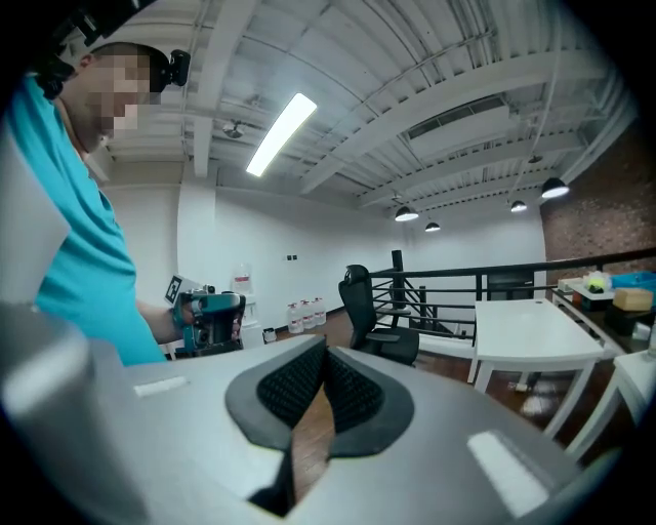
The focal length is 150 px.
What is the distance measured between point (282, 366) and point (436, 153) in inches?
148.45

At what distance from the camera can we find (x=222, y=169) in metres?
2.484

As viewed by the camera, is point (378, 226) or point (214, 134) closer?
point (214, 134)

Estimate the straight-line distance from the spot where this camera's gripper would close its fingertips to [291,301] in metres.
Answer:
3.132

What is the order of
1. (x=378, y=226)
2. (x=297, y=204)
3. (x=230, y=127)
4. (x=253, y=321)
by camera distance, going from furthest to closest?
(x=378, y=226), (x=297, y=204), (x=253, y=321), (x=230, y=127)

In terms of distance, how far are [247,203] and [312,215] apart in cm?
140.6

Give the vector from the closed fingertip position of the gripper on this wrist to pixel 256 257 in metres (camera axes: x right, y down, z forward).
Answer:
(-1.235, 0.020, 2.650)

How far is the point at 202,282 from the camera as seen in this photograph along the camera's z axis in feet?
6.852

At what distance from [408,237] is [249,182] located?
5.207 meters

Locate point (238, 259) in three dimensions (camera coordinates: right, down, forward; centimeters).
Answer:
(-152.4, 10.7, 257.4)

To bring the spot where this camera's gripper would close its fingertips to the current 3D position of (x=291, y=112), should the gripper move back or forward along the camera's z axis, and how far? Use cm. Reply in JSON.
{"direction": "forward", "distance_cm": 101.1}

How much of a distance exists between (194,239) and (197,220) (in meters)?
0.309

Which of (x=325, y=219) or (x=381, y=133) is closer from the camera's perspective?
(x=381, y=133)

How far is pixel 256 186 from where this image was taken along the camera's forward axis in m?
2.846

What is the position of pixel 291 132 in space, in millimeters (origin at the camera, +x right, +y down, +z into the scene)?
(-329, -1262, 1353)

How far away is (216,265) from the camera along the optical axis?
2261mm

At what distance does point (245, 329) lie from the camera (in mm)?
2140

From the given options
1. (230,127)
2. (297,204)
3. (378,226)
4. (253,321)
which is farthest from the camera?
(378,226)

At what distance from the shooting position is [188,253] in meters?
1.995

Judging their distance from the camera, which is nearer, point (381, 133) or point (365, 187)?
point (381, 133)

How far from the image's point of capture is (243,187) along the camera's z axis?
270.0 centimetres

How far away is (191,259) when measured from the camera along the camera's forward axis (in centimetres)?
201.8

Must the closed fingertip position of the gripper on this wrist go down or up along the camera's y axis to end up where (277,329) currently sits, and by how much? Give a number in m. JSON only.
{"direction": "down", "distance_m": 1.437}

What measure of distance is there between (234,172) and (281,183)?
997 mm

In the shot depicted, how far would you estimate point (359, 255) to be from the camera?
13.386ft

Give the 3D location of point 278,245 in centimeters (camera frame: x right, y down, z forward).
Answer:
(-89.1, -16.7, 299.1)

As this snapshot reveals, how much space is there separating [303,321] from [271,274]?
3.803ft
